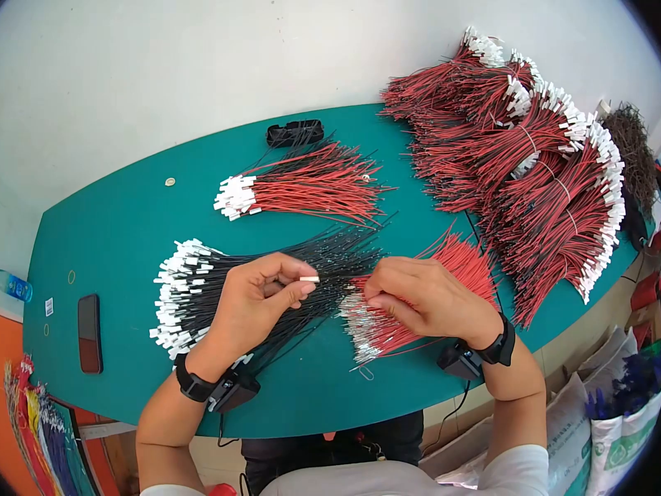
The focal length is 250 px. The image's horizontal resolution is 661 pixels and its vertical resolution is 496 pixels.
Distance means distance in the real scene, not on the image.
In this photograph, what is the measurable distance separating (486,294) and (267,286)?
31.5 cm

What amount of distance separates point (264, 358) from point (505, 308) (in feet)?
1.226

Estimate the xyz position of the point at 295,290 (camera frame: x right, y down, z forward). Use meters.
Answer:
(-0.034, 0.042, 0.247)

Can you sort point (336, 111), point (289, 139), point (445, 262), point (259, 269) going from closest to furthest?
point (259, 269)
point (445, 262)
point (289, 139)
point (336, 111)

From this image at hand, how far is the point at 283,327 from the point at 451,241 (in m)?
0.287

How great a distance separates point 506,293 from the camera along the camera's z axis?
0.337 metres

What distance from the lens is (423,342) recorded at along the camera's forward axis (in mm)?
317

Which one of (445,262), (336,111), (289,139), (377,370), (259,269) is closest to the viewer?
(259,269)

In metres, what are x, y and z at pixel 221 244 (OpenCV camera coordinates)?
(-0.177, -0.005, 0.385)

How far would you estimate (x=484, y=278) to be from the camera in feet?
1.121

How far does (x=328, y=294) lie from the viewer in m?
0.340

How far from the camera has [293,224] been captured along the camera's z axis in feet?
1.301

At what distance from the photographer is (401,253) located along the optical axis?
1.231 feet

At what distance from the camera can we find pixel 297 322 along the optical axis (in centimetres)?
32.9

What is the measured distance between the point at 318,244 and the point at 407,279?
188 mm

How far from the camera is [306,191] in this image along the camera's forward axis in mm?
390

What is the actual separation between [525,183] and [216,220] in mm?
527

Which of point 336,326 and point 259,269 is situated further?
point 336,326

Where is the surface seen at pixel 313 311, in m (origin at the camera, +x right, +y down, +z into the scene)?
(-0.023, 0.085, 0.333)

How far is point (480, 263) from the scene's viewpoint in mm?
356

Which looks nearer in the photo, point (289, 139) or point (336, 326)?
point (336, 326)

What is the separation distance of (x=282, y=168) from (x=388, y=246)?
0.210 meters

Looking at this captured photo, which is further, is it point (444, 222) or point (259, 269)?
point (444, 222)
